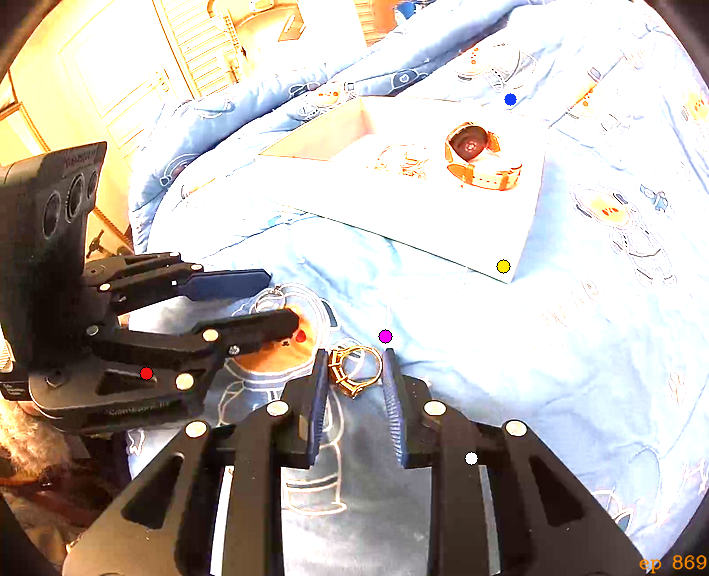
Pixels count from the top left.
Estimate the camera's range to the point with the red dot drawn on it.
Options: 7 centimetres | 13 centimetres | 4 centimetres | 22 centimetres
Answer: 7 centimetres
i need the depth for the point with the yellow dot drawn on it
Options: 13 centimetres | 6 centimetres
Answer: 13 centimetres
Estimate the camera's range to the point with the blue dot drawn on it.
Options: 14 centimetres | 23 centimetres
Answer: 23 centimetres
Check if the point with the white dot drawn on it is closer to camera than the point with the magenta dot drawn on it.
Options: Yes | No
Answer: Yes
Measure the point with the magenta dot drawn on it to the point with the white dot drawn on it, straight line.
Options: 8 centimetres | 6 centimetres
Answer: 8 centimetres
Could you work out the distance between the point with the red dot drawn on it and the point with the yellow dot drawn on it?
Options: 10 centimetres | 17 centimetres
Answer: 17 centimetres
